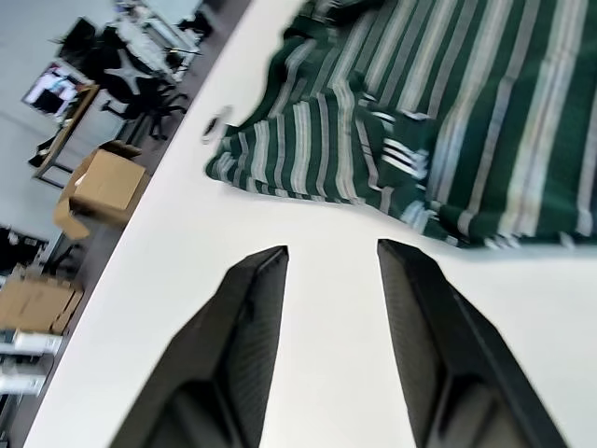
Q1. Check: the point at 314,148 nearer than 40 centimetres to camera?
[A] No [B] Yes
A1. B

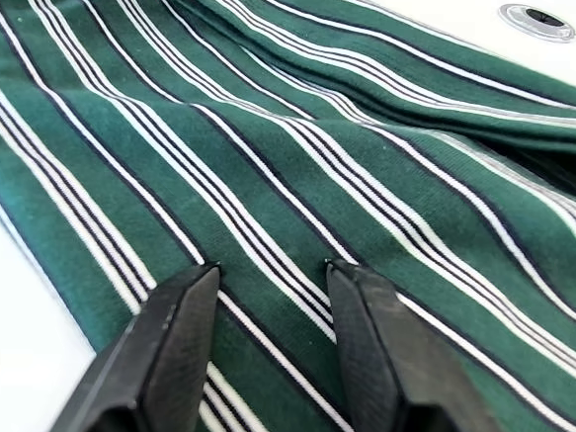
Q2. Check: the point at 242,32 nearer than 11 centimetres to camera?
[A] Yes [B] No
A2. B

